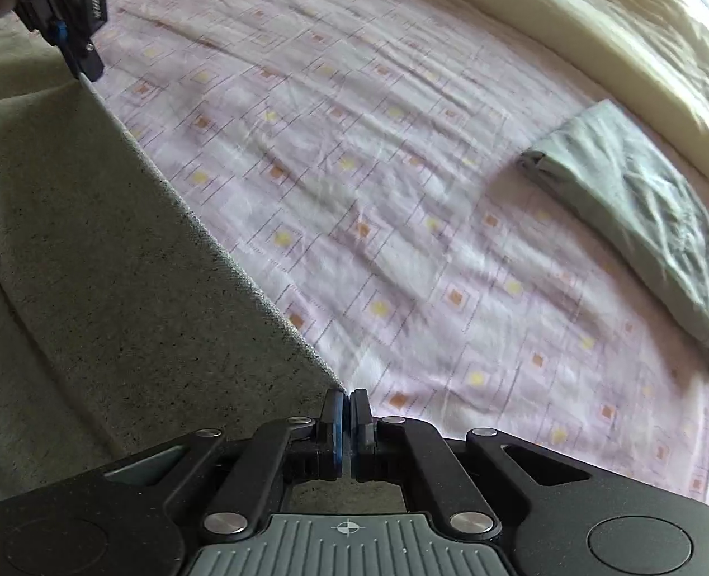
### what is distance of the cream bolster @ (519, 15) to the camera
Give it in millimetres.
485

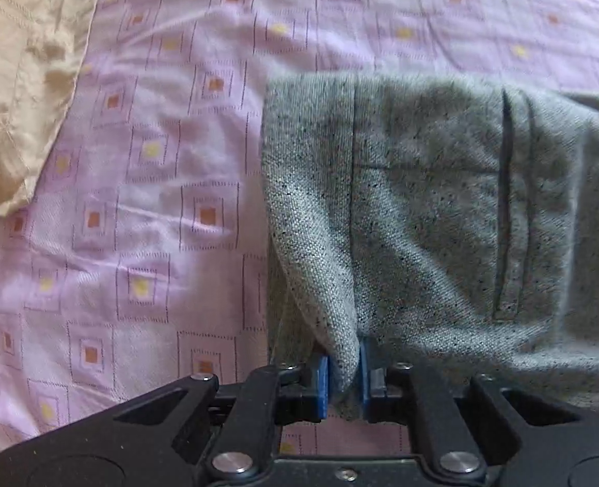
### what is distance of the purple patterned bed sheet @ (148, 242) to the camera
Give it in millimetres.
215

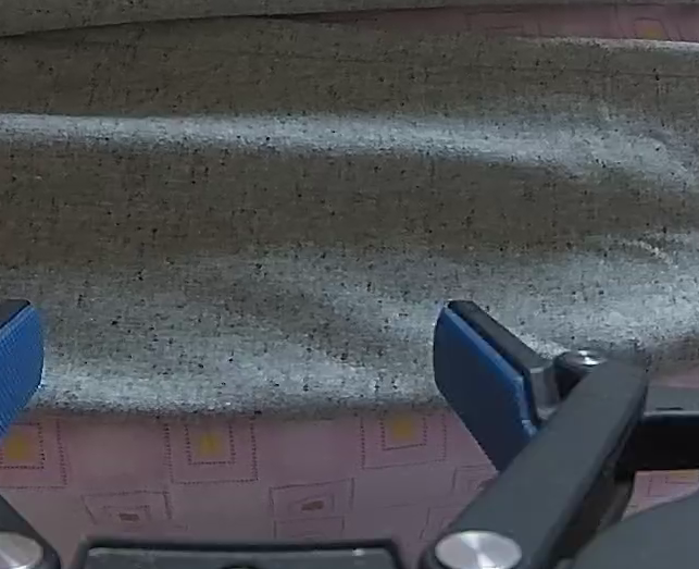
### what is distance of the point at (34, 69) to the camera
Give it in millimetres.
348

